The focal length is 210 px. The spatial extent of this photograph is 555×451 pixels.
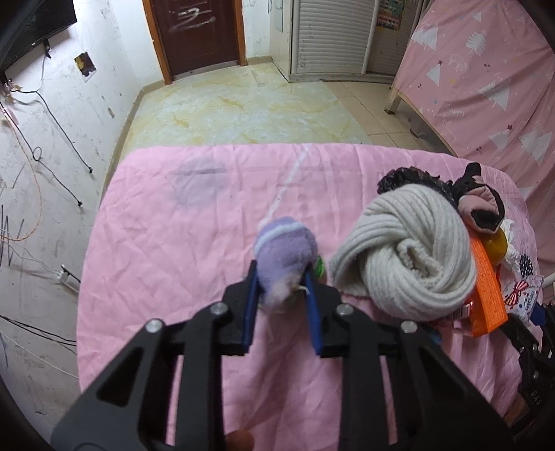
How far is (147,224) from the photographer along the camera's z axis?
152mm

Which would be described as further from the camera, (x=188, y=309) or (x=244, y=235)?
(x=244, y=235)

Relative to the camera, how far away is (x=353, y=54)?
1423 millimetres

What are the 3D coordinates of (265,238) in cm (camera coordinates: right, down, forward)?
(-0.9, 1.1, 11.8)

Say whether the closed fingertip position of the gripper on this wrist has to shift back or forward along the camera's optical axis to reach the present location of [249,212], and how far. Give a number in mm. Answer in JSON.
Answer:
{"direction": "forward", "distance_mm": 28}

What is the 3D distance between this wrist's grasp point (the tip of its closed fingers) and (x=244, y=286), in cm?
3.9

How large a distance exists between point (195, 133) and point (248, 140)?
15.52 inches

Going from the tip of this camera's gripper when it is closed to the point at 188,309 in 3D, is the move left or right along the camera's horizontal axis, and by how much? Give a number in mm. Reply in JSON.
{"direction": "left", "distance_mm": 62}

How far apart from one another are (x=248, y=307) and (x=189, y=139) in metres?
1.446

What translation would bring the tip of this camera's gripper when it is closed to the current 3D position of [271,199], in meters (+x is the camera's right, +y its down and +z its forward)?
(-0.007, -0.050, 0.033)

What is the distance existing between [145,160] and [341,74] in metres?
2.038

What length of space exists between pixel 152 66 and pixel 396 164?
96.24 inches

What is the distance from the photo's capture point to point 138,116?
145.4 centimetres

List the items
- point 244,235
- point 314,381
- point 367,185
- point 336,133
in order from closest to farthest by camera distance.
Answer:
point 314,381
point 244,235
point 367,185
point 336,133

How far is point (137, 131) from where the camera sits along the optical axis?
53.02 inches

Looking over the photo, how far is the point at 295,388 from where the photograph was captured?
10.3cm

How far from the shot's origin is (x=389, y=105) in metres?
1.398

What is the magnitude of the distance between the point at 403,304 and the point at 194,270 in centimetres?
13.0

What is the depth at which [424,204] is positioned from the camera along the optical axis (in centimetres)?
9.2

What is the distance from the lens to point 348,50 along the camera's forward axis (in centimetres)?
138.3

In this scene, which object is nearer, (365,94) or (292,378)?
(292,378)

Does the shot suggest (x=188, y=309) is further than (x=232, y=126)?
No

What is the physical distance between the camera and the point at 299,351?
0.115 metres

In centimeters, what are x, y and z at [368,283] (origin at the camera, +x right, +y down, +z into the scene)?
(4.8, 3.5, 10.8)

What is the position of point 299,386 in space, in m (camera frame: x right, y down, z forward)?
(0.011, 0.105, 0.104)

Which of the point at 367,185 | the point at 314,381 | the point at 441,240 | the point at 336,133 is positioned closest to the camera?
the point at 441,240
